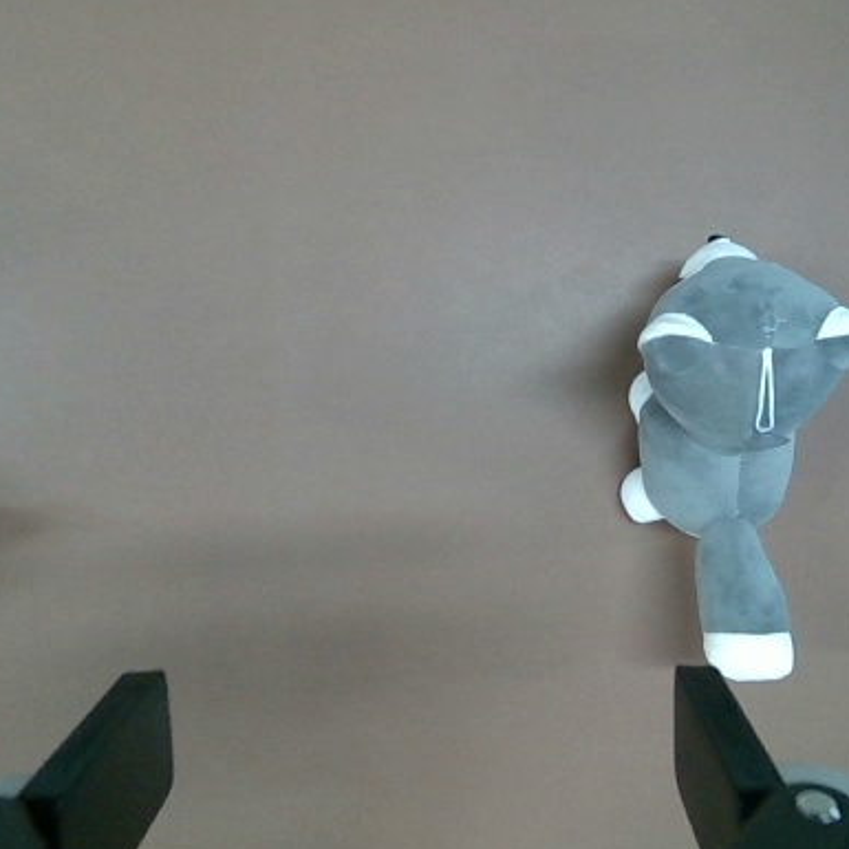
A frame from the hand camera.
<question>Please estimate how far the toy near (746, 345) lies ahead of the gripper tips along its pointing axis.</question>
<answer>31.5 cm</answer>
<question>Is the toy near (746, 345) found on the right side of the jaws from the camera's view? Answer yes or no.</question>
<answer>yes</answer>
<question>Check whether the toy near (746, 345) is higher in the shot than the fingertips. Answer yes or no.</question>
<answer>yes</answer>
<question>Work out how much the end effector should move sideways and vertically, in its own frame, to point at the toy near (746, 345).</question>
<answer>right: 16.2 cm / up: 3.7 cm</answer>
